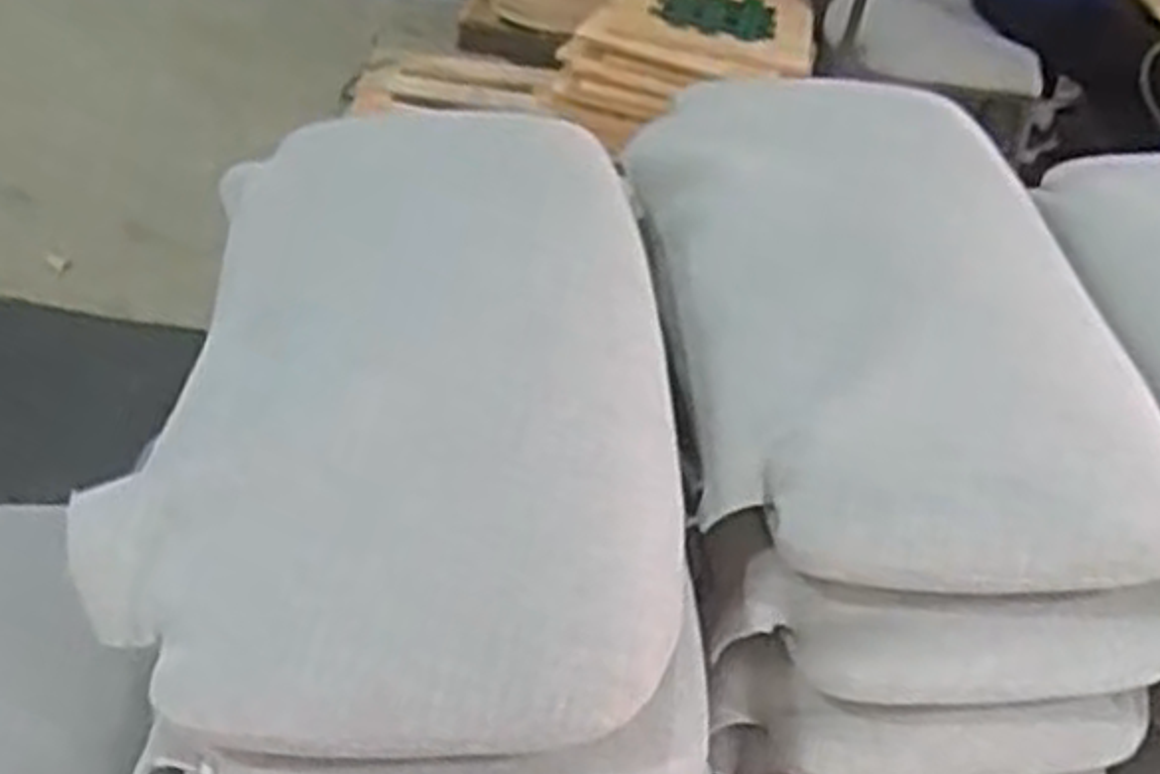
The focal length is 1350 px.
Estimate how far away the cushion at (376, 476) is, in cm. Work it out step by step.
Edges: (388, 113), (388, 761)
Actual size: about 29.2 cm
Size in the image = 761 - 113 = 648 px
Depth = focal length * actual size / size in the image = 1350 * 29.2 / 648 = 60.8 cm
